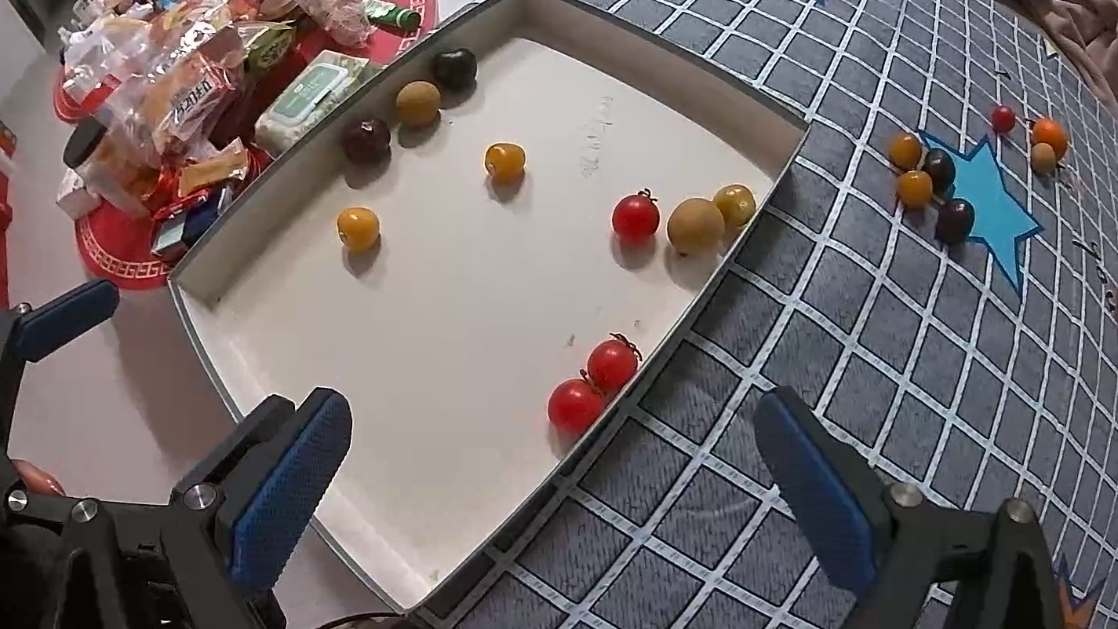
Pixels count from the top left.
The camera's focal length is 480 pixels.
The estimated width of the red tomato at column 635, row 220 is 0.9 inches.
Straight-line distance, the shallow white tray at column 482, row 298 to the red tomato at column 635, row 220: 3.1 inches.
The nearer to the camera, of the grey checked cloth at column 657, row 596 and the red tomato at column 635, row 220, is the grey checked cloth.
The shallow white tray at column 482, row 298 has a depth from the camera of 8.7 inches.
